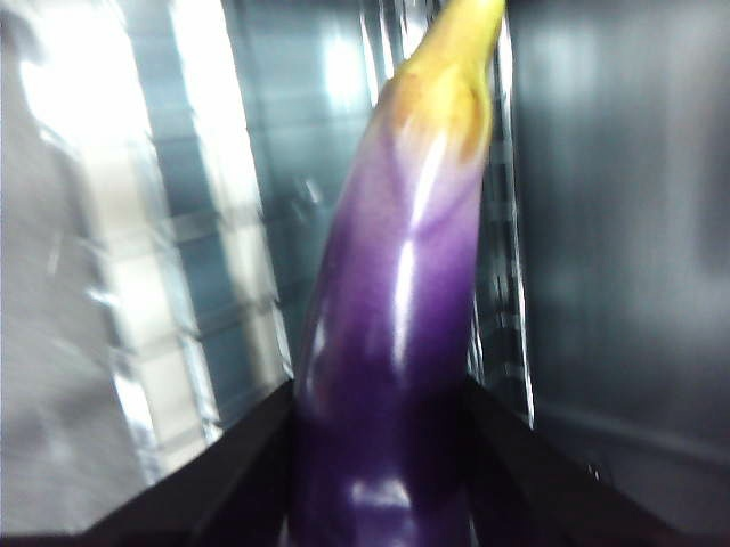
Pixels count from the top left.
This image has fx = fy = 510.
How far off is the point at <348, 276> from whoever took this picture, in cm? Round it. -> 9 cm
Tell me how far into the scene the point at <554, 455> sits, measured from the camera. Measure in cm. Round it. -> 8 cm
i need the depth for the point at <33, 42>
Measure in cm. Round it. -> 16 cm
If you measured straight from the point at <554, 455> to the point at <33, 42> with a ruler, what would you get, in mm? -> 180 mm
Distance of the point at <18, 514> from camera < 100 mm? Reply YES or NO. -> NO
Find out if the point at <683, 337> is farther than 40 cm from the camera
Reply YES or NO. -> NO
